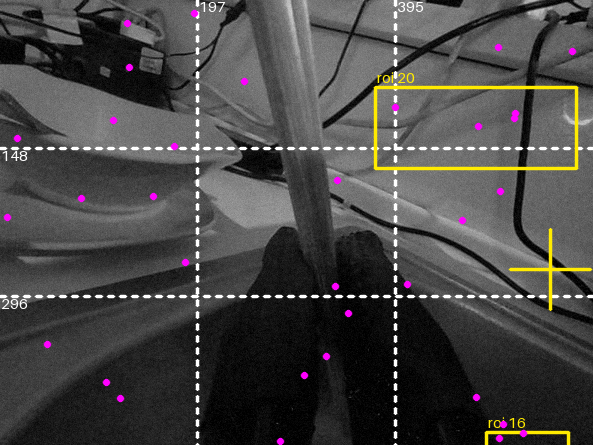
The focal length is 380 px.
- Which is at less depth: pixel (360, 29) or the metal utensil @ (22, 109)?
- The metal utensil @ (22, 109) is in front.
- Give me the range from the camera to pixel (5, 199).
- The camera is 8.6in from pixel (5, 199).
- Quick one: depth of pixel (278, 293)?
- It's roughly 2.7in from the lens.
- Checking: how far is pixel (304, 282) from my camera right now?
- About 2.8in.
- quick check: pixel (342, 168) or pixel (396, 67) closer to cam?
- Pixel (396, 67) is the nearer one.
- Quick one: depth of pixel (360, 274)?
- Roughly 3.0in from the viewpoint.
